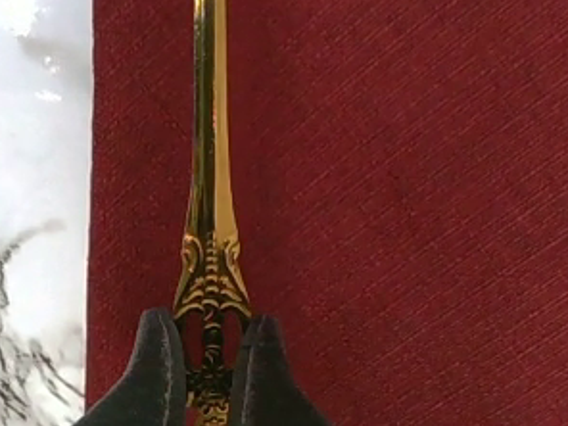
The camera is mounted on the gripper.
[request] Give me the depth of the spot at (206, 204).
[reply] About 130 mm
[request] What's the distance from my viewpoint to the spot at (559, 375)?
[reply] About 166 mm
[request] Find the distance between the spot at (131, 25) and the camera.
[reply] About 155 mm
